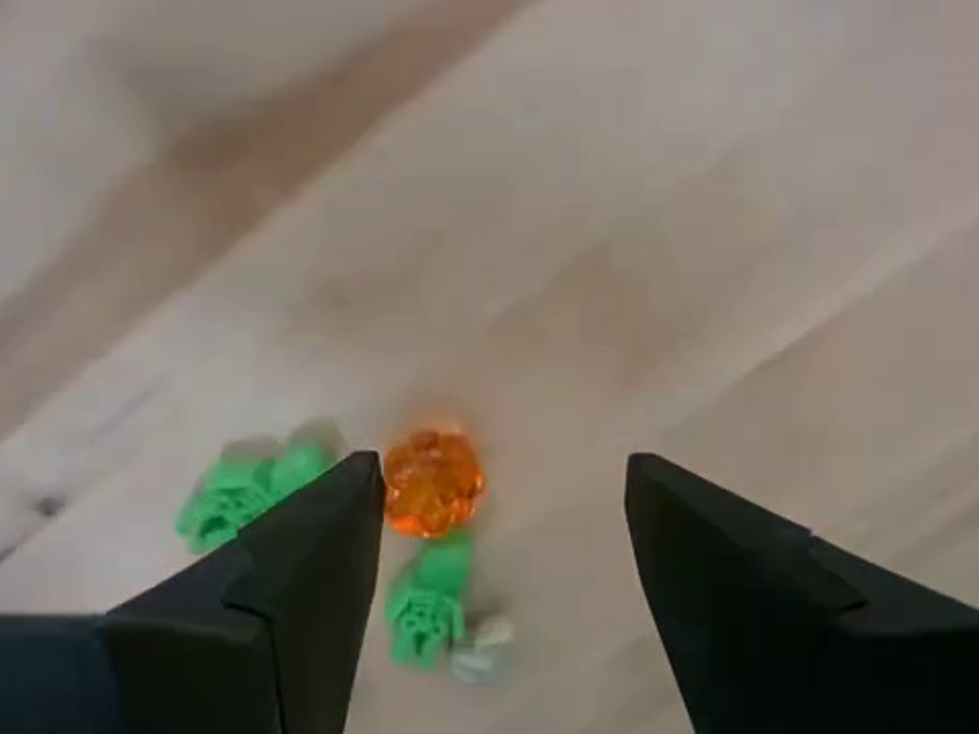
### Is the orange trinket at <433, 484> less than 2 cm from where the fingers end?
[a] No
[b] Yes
[a]

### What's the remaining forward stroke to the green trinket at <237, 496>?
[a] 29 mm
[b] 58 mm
[a]

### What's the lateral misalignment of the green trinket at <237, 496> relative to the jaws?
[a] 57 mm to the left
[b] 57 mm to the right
[a]

